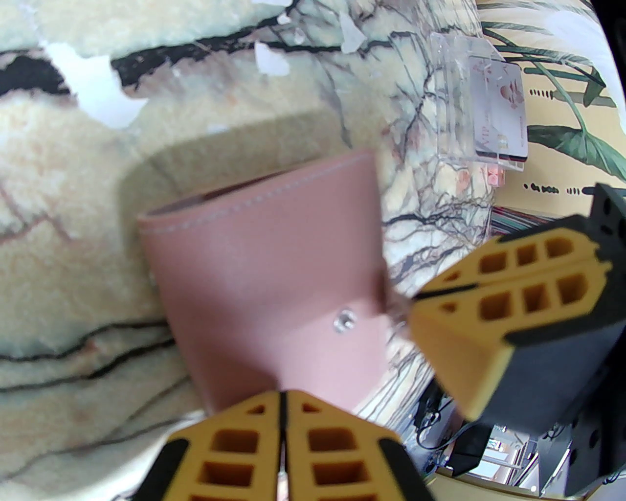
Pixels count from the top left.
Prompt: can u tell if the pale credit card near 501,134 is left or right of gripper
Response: In this image, the pale credit card near 501,134 sits on the gripper's right.

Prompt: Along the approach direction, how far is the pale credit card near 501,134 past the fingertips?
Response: The gripper's remaining advance to be level with the pale credit card near 501,134 is 164 millimetres.

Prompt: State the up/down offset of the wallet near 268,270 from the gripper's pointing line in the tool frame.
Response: The TCP, moving up or down in the tool frame to center on the wallet near 268,270, needs to go 42 millimetres up.

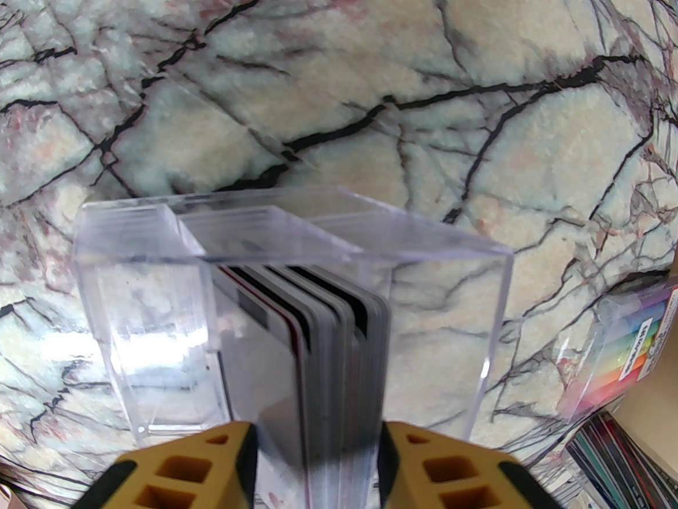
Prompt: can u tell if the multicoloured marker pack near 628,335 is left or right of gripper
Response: In this image, the multicoloured marker pack near 628,335 sits on the gripper's right.

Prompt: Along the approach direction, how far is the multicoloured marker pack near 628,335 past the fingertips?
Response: The gripper's remaining advance to be level with the multicoloured marker pack near 628,335 is 71 millimetres.

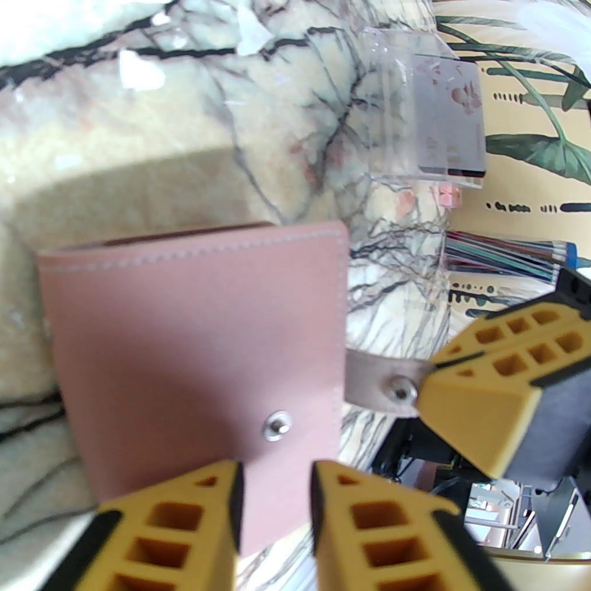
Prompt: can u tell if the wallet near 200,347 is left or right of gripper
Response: In this image, the wallet near 200,347 sits on the gripper's left.

